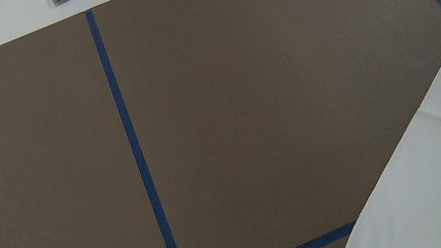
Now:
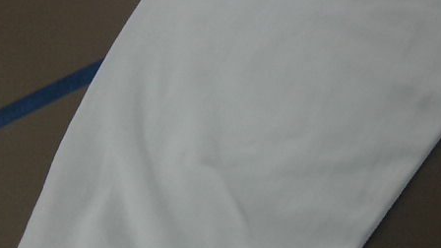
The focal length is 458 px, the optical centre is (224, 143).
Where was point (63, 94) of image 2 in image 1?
[334, 236]
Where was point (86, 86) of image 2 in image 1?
[346, 233]
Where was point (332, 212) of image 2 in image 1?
out of view
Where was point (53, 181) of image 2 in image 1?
out of view
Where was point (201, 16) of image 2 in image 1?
[406, 199]
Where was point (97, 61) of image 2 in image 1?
[351, 219]
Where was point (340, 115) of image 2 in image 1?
out of view
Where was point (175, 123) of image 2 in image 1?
out of view
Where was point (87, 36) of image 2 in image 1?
[344, 204]
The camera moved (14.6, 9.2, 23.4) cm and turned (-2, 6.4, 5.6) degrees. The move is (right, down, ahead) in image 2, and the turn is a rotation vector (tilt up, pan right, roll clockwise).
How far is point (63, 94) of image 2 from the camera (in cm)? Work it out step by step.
Match in image 1: (334, 236)
Lens distortion: small
Without the rotation = (334, 236) rotated by (2, -6.4, -5.6) degrees = (288, 209)
Parallax in x = 288 - 63 = 225 px
Pixels from centre = 288 - 224 = 64 px
Depth = (focal length * move right - pixels from centre * move ahead) / parallax = (458 * 14.6 - 64 * 23.4) / 225 = (6686.8 - 1497.6) / 225 = 5189.2 / 225 = 23.1 cm
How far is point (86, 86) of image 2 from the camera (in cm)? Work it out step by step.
Match in image 1: (346, 233)
Lens distortion: small
Without the rotation = (346, 233) rotated by (2, -6.4, -5.6) degrees = (299, 205)
Parallax in x = 299 - 86 = 213 px
Pixels from centre = 299 - 224 = 75 px
Depth = (focal length * move right - pixels from centre * move ahead) / parallax = (458 * 14.6 - 75 * 23.4) / 213 = (6686.8 - 1755) / 213 = 4931.8 / 213 = 23.2 cm
